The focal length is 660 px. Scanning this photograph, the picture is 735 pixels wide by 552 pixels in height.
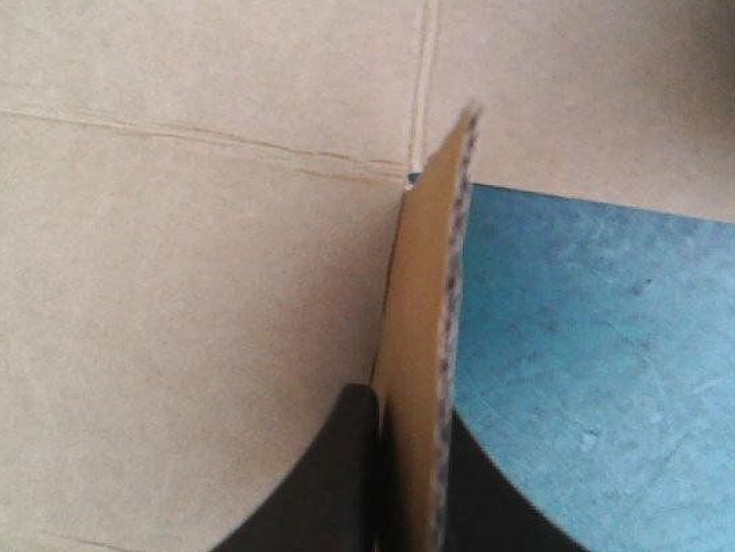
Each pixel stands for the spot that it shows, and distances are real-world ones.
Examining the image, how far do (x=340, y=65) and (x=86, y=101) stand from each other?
0.063 m

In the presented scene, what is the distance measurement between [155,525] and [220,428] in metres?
0.033

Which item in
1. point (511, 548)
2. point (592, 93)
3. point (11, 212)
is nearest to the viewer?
point (511, 548)

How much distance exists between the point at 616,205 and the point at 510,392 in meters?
0.050

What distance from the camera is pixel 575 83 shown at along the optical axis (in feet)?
0.478

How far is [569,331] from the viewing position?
0.514ft

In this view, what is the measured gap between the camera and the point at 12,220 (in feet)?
0.560

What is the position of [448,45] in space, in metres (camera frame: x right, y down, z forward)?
(0.018, -0.052, 0.148)

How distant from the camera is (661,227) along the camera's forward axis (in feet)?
0.489

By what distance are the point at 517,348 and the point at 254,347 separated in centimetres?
6.5

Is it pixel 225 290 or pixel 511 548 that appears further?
pixel 225 290

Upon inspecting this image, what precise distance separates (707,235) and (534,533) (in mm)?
101

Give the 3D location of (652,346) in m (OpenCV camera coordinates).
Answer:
(0.066, 0.016, 0.155)

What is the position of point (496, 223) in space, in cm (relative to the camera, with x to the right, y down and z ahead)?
(3.0, -1.2, 15.5)

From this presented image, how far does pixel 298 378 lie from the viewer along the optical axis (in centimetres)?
16.7

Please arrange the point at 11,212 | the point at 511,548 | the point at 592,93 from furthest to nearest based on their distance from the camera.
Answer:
the point at 11,212
the point at 592,93
the point at 511,548

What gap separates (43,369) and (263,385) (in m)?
0.058

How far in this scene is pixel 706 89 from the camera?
0.466ft

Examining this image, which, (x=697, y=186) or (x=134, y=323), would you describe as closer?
(x=697, y=186)

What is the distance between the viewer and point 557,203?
152 mm

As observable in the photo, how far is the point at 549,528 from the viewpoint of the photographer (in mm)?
76

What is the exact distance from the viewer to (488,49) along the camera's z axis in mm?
147
